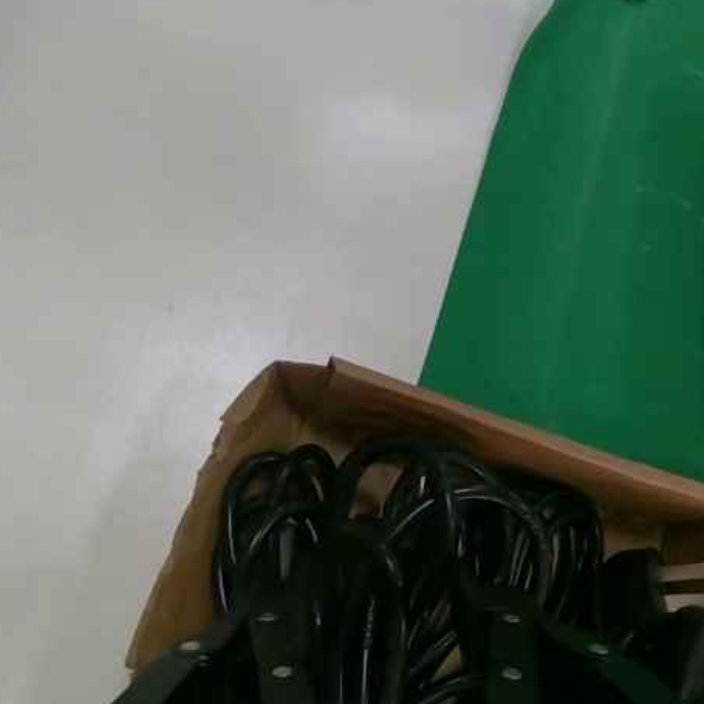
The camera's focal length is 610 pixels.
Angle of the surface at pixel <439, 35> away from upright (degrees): 90 deg
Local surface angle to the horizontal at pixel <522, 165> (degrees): 22 deg
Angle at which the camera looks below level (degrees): 67 deg
